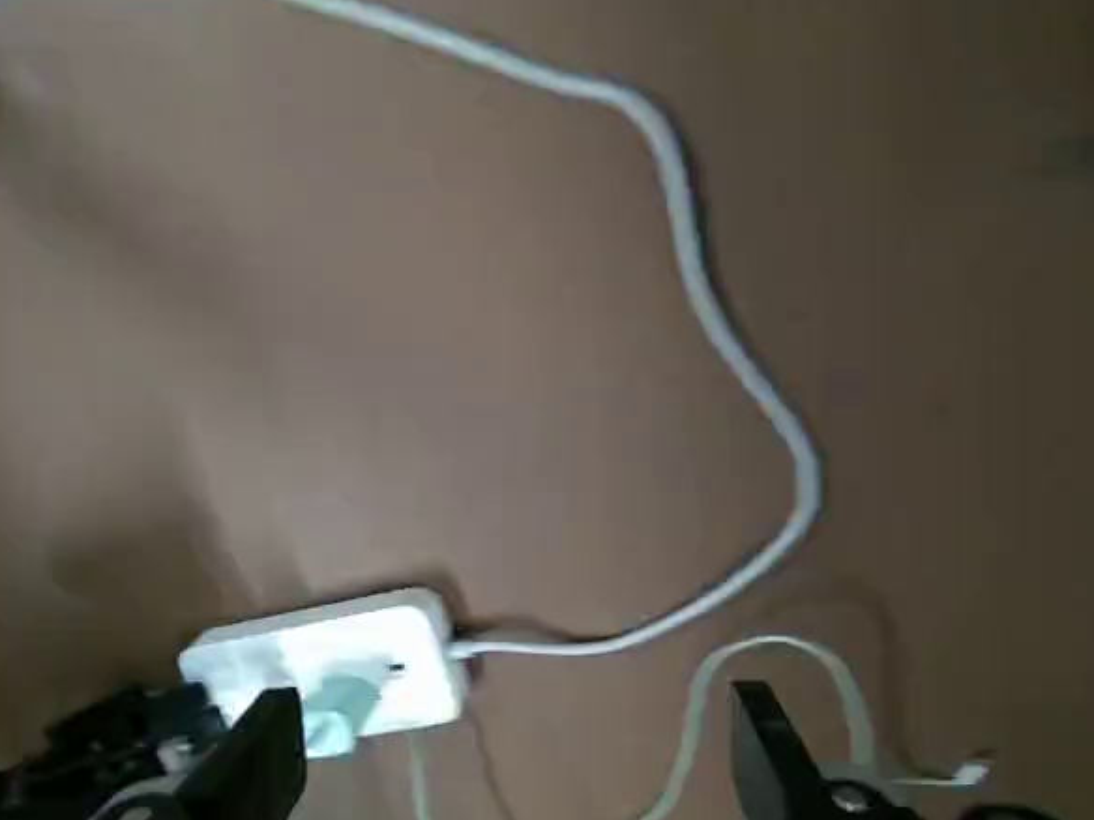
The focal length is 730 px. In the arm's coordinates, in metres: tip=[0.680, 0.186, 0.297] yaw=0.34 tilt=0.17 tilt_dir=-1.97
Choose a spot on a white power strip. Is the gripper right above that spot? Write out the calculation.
White power strip: pixel (388, 637)
Where the gripper would land: (606, 411)
Error right in the picture ≈ -0.136 m
Error up in the picture ≈ -0.144 m
Picture right, in the arm's axes = (cos(yaw), sin(yaw)) = (cos(0.34), sin(0.34)) = (0.943, 0.333)
Picture up, in the arm's axes = (-sin(yaw), cos(yaw)) = (-0.333, 0.943)
Move = error right × picture right + error up × picture up = -0.136 × (0.943, 0.333) + (-0.144) × (-0.333, 0.943) = (-0.080, -0.181) m
Target = tip + move = (0.680, 0.186) + (-0.080, -0.181) = (0.600, 0.005) m
Distance to move = √((-0.080)² + (-0.181)²) = 0.198 m
Lined up (within 0.02 m)? 0.198 ≥ 0.02, so no
